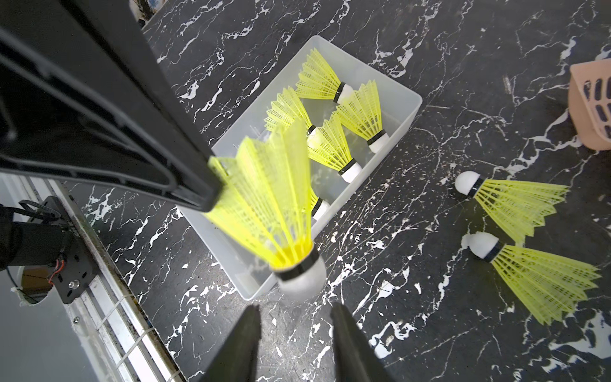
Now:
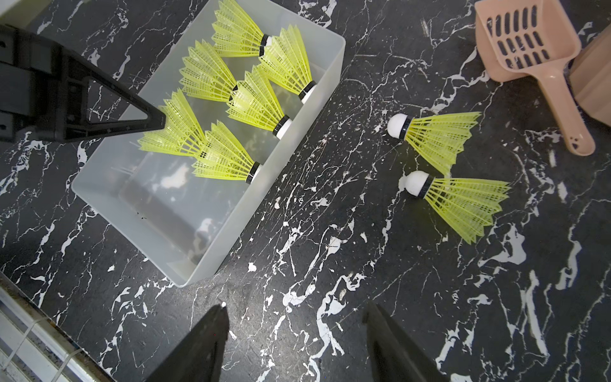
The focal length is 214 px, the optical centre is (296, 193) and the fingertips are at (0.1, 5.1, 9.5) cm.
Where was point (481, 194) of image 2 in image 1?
[562, 276]
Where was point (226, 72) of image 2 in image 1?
[303, 113]
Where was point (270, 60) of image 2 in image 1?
[346, 109]
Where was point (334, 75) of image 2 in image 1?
[406, 126]
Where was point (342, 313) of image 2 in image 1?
[387, 359]
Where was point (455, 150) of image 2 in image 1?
[533, 222]
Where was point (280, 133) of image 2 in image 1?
[348, 175]
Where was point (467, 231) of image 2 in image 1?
[540, 310]
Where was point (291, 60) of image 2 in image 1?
[366, 111]
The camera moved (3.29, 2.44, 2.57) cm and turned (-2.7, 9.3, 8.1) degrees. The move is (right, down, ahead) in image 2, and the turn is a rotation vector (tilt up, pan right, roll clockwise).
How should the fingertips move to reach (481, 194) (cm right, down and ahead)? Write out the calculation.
Match in image 1: (562, 276)
Lens distortion: small, but non-square pixels can throw off triangulation
Estimated depth ≈ 19.2 cm
Right of the camera = (x - centre x) × depth / focal length = (481 - 296) × 19.2 / 214 = 16.6 cm
Down from the camera = (y - centre y) × depth / focal length = (194 - 193) × 19.2 / 214 = 0.1 cm
Offset = (right, down, depth) - fingertips = (16.6, 0.1, 19.2) - (0.1, 5.1, 9.5) = (16.5, -5.0, 9.7) cm
Between the fingers? no
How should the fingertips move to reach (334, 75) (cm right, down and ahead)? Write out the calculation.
Match in image 1: (406, 126)
Lens distortion: small, but non-square pixels can throw off triangulation
Estimated depth ≈ 24.9 cm
Right of the camera ≈ 4.5 cm
Down from the camera ≈ -12.8 cm
Offset = (right, down, depth) - fingertips = (4.5, -12.8, 24.9) - (0.1, 5.1, 9.5) = (4.4, -17.9, 15.4) cm
Between the fingers? no
